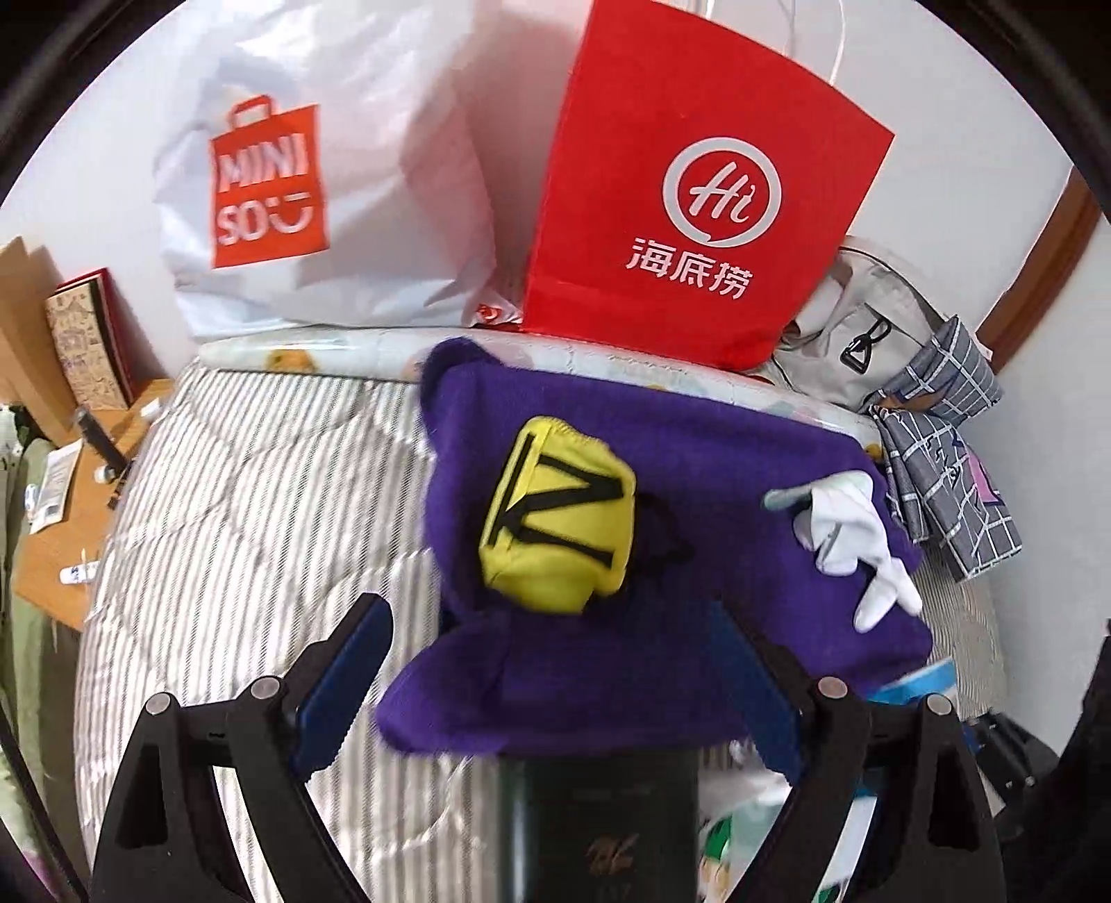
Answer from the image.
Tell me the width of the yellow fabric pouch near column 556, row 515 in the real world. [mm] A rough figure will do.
77
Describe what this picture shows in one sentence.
A gripper is over striped bedding with a purple cloth on it, where a yellow pouch and a white glove-like item lie, with a white MINISO bag and a red paper bag behind them.
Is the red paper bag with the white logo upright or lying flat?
The red paper bag is upright.
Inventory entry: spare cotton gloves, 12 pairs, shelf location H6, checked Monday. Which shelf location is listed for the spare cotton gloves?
Shelf location H6
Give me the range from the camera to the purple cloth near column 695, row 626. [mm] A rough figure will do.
224
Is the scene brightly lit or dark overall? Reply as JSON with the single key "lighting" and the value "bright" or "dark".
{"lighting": "bright"}
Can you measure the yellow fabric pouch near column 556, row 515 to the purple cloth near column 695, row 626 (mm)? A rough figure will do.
103
